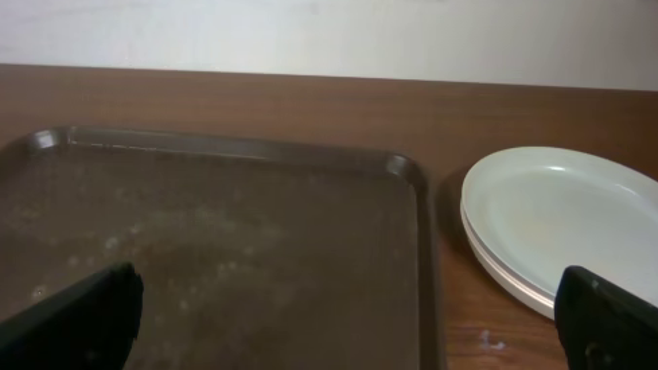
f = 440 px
Tell me if the plate at x=560, y=209 is further right than the fingers.
Yes.
Should the TCP slide left or right to align with the small tray at x=271, y=233?
Left.
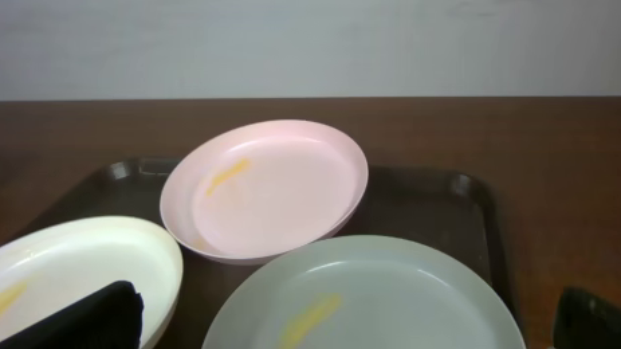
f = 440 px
Tell me if the plate at x=365, y=313 is further right than the fingers.
Yes.
Should the TCP slide left or right to align with the small tray at x=427, y=207?
Right.
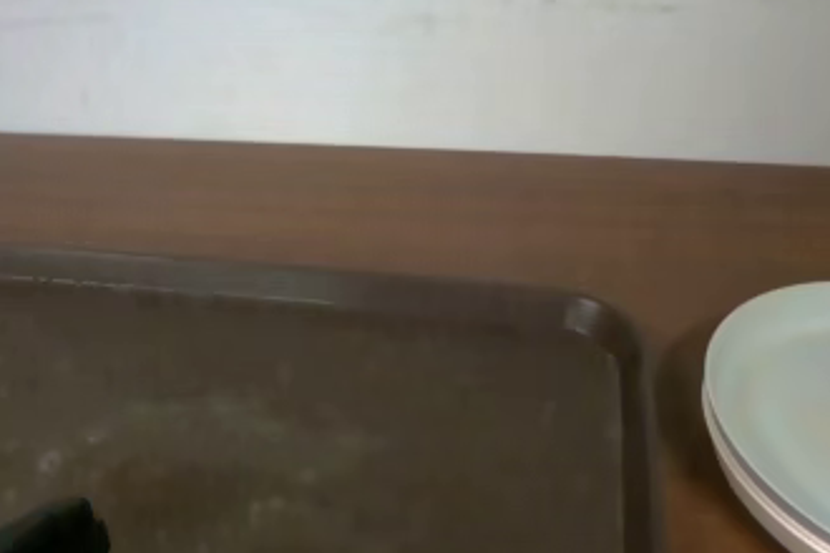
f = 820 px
Tell me if the small tray at x=353, y=443 is further right than the fingers.
No.
